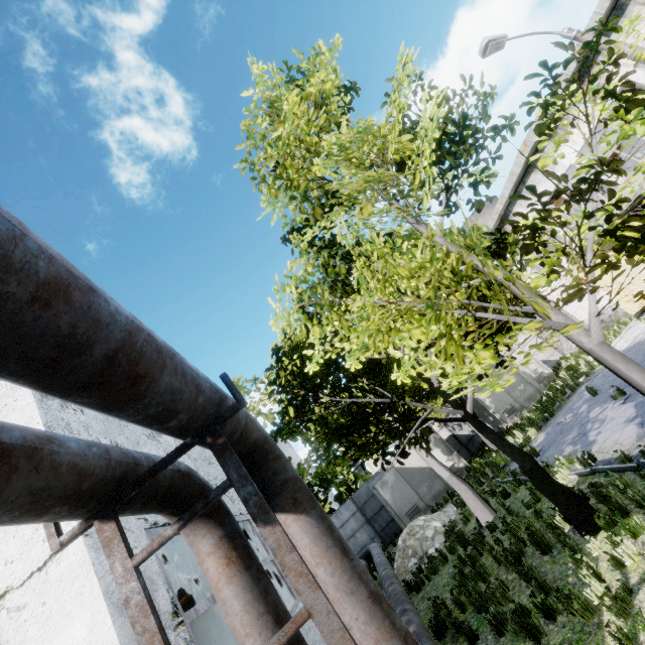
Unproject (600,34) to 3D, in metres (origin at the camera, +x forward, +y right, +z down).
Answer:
(2.74, 2.36, -2.45)

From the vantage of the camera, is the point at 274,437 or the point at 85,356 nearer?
the point at 85,356

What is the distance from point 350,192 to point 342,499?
104 feet

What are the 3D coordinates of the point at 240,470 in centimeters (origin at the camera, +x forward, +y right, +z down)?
(262, -67, 120)

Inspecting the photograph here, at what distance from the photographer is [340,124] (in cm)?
642

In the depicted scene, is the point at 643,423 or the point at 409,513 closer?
the point at 643,423

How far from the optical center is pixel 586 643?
188 inches

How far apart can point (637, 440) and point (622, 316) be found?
17.0 m

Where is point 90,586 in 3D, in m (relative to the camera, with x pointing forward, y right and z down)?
(3.36, -2.42, 2.75)

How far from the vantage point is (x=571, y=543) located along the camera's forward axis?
637cm

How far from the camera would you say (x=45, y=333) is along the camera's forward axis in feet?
4.31

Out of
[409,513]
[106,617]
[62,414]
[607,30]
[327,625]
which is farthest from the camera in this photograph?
[409,513]

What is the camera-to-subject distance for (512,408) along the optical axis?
69.4 feet

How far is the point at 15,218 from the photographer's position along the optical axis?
49.2 inches

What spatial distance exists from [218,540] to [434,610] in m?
8.36

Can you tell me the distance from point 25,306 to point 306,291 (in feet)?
6.82

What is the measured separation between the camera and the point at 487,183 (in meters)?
4.88

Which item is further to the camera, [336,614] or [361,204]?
[361,204]

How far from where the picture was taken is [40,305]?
1.26 m

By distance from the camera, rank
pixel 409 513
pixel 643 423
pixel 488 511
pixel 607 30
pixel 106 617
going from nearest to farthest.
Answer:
pixel 607 30
pixel 106 617
pixel 643 423
pixel 488 511
pixel 409 513

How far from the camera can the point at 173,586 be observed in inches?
714

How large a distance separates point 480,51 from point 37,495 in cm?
1422

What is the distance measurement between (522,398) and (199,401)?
947 inches
